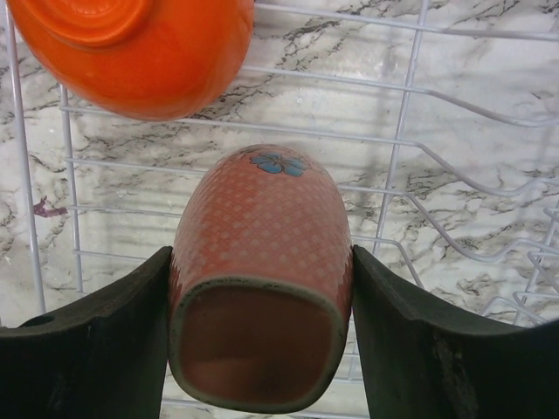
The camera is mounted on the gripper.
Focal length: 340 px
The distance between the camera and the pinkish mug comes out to 10cm.
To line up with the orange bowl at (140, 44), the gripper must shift left.
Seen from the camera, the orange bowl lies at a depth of 13cm.
